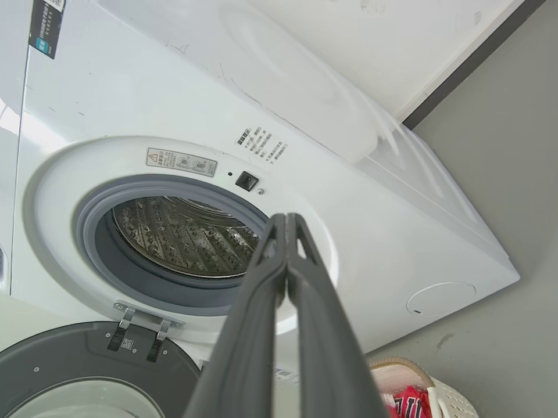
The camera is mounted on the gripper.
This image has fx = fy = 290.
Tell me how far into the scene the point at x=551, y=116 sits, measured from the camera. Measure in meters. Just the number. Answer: 0.539
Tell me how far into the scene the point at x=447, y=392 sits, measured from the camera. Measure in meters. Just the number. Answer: 0.380
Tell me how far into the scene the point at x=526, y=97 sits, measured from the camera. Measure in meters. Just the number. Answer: 0.606
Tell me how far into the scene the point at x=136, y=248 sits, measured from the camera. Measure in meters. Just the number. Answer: 0.577
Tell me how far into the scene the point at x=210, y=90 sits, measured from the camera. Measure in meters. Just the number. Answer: 0.267
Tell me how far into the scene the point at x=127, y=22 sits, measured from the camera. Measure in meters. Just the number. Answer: 0.234
